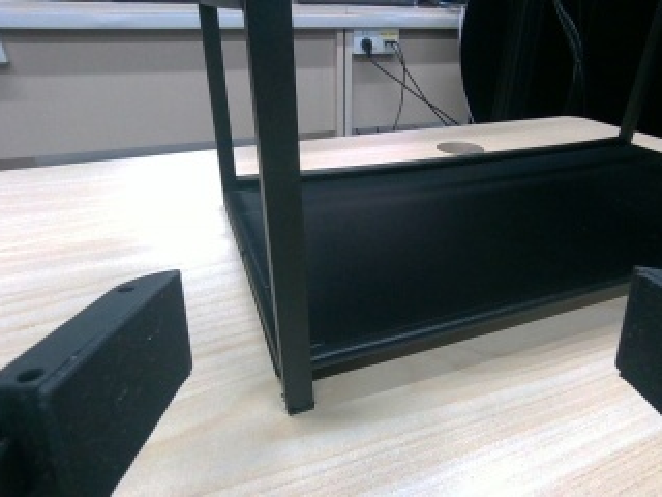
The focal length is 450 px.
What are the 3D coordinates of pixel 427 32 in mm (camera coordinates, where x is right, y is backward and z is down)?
(342, -1561, -766)

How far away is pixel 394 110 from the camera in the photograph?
1.670 meters

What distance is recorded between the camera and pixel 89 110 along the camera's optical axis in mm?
1347

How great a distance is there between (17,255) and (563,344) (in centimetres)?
33.5

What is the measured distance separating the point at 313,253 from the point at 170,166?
0.263 m

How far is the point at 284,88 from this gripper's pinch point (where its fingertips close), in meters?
0.058

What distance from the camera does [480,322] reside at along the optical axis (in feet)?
0.681

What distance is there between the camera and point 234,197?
0.336 meters

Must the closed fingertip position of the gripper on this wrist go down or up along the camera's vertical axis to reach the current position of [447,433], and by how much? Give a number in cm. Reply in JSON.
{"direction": "down", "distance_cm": 6.4}

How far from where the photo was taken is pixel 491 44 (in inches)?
55.78

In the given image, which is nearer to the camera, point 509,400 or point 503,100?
point 509,400

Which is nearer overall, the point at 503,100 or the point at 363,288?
the point at 363,288

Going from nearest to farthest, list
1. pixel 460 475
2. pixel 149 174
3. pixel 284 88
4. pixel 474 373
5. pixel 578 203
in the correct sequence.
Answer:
pixel 284 88
pixel 460 475
pixel 474 373
pixel 578 203
pixel 149 174

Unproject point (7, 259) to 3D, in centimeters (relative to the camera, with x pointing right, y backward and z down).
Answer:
(-20.7, -30.2, 0.7)

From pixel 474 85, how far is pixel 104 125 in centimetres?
117.3

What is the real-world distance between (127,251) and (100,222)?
0.060 m

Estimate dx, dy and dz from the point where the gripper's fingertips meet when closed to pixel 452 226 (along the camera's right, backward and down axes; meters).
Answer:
(0.063, -0.185, -0.021)

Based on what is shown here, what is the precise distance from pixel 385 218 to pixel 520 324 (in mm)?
121

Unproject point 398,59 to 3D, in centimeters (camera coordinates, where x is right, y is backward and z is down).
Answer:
(24.0, -157.3, -67.1)

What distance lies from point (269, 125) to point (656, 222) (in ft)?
0.994

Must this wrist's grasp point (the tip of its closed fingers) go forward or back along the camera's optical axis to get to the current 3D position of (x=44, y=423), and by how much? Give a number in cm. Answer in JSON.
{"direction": "back", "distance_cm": 5.3}

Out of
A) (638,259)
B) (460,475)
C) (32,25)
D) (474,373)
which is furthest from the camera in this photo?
(32,25)

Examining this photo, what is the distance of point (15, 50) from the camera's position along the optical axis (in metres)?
1.221

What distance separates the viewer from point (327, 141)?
513mm

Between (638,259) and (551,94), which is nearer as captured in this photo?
(638,259)

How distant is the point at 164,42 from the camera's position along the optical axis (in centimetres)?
132.0

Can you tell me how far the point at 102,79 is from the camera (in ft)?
4.321
